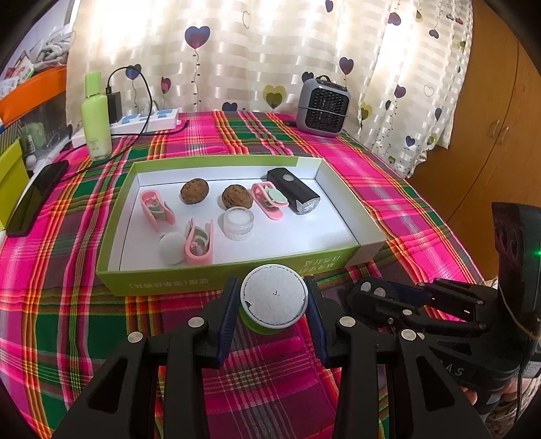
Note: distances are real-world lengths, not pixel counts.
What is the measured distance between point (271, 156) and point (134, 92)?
47.8 centimetres

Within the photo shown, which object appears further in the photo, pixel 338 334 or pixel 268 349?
pixel 268 349

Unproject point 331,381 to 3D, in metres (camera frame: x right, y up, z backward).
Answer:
(0.044, -0.108, -0.115)

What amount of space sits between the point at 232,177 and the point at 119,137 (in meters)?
0.289

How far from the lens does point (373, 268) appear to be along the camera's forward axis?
0.639 feet

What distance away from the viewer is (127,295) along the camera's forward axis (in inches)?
4.95

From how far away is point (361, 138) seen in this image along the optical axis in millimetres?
675

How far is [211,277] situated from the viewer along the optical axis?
5.31 inches

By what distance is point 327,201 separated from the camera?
0.255 meters

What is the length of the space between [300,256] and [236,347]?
7.9 centimetres

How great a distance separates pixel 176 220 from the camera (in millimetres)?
189

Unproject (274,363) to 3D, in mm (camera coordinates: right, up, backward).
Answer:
(3, -91, -122)

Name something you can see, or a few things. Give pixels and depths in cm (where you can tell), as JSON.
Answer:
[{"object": "phone", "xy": [36, 198]}, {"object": "black bike light", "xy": [292, 191], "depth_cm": 22.0}, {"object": "grey ball", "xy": [171, 247], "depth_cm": 14.7}, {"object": "green-and-white box", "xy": [220, 284]}, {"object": "small clear jar", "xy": [238, 221]}, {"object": "grey heater", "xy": [323, 106], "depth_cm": 38.6}]

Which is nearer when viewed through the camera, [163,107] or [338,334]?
[338,334]

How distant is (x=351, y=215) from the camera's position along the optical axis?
0.730 feet

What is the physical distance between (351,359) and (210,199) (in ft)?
0.664

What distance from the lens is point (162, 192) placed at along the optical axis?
214 millimetres

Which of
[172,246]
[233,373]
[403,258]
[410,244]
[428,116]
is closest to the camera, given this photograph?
[233,373]
